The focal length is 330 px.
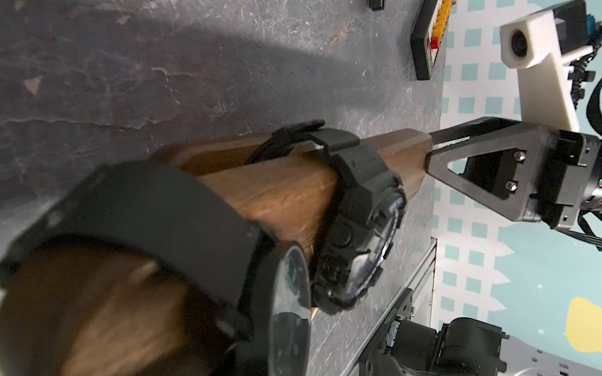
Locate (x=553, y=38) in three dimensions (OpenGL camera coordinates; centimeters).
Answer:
(17.7, 9.8, -22.4)

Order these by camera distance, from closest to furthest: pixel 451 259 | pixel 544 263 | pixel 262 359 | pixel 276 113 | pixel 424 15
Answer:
1. pixel 262 359
2. pixel 276 113
3. pixel 424 15
4. pixel 544 263
5. pixel 451 259

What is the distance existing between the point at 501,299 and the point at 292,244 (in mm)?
759

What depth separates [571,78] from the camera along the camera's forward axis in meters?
0.247

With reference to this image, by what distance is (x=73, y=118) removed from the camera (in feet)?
0.420

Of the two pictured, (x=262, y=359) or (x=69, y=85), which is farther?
(x=69, y=85)

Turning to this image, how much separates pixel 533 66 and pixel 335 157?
8.63 inches

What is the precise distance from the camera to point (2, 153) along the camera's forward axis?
0.112 meters

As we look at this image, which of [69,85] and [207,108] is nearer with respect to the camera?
[69,85]

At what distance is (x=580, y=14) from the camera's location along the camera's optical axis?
22.3cm

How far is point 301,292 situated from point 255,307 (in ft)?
0.071

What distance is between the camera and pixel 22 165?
117 millimetres

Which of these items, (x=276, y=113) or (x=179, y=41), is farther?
(x=276, y=113)

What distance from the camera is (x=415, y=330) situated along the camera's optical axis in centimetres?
46.2

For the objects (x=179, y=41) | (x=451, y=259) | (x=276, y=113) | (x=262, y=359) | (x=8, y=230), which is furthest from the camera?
(x=451, y=259)

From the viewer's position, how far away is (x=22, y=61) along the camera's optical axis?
0.374 ft

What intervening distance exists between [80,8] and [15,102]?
40 mm

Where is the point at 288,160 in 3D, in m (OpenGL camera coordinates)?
(-0.004, 0.009, -0.115)

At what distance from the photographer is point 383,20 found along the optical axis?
14.07 inches

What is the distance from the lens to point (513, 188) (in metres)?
0.236

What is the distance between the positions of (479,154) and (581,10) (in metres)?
0.114

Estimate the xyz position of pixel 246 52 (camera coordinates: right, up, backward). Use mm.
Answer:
(-31, 74, -196)

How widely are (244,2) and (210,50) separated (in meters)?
0.038
